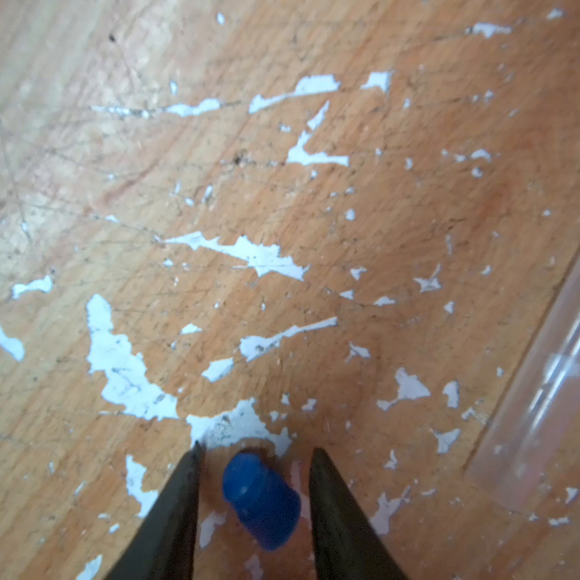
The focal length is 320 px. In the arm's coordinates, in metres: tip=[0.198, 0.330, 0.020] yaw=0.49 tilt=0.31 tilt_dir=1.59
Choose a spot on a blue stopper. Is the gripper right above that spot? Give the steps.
Blue stopper: pixel (260, 497)
Spot straight below the gripper: (257, 468)
Gap right in the image ≈ 0.000 m
Gap up in the image ≈ -0.001 m
Image right, in the arm's axes = (cos(yaw), sin(yaw)) = (cos(0.49), sin(0.49)) = (0.882, 0.471)
Image up, in the arm's axes = (-sin(yaw), cos(yaw)) = (-0.471, 0.882)
Move = gap right * image right + gap up * image up = 0.000 * (0.882, 0.471) + (-0.001) * (-0.471, 0.882) = (0.000, -0.001) m
Goal = tip + move = (0.198, 0.330) + (0.000, -0.001) = (0.198, 0.329) m
Distance to move = sqrt(0.000^2 + (-0.001)^2) = 0.001 m
Lined up (within 0.02 m)? 0.001 < 0.02, so yes
